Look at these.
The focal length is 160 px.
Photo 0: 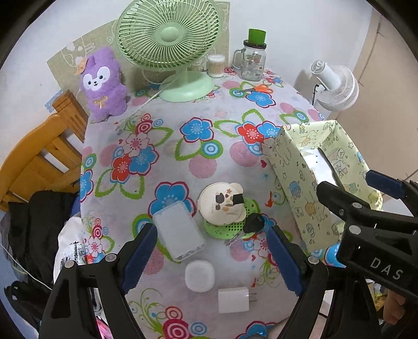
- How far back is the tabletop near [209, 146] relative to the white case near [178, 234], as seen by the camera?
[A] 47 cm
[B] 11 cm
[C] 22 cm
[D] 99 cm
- B
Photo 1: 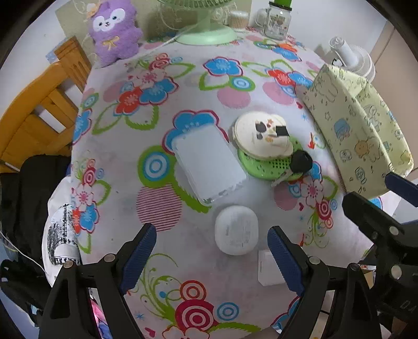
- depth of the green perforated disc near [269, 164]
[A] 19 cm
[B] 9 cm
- A
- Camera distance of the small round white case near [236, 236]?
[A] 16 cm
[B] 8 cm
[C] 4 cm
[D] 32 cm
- A
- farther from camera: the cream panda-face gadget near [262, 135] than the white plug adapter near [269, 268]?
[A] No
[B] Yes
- B
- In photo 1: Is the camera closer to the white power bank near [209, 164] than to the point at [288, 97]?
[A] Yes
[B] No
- A
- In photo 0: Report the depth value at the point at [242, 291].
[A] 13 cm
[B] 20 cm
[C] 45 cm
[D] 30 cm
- B
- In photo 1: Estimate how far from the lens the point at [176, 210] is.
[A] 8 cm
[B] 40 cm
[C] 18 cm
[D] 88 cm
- C
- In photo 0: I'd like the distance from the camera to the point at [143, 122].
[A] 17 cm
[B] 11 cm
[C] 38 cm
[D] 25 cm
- C
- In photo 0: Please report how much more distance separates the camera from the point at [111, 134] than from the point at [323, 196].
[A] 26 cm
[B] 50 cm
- A
